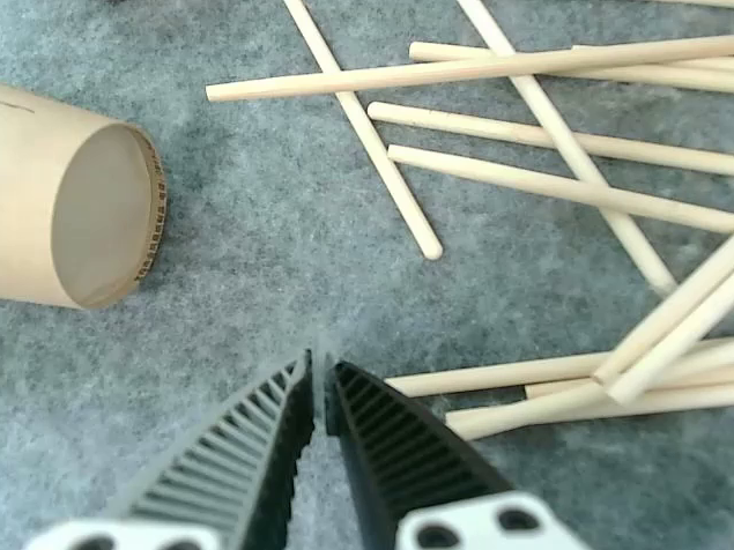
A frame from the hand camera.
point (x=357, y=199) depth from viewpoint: 15.8 cm
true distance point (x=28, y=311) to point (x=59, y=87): 8.4 cm
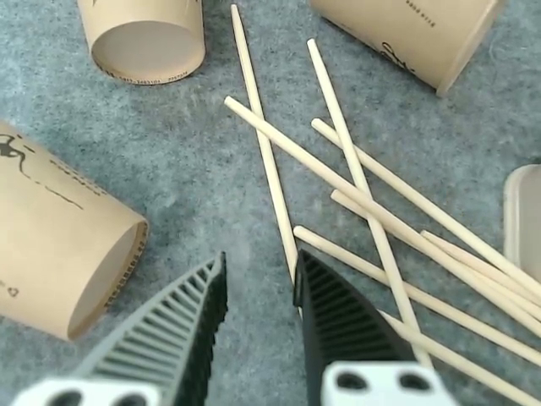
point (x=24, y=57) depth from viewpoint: 21.2 cm
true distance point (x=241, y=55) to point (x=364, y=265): 12.9 cm
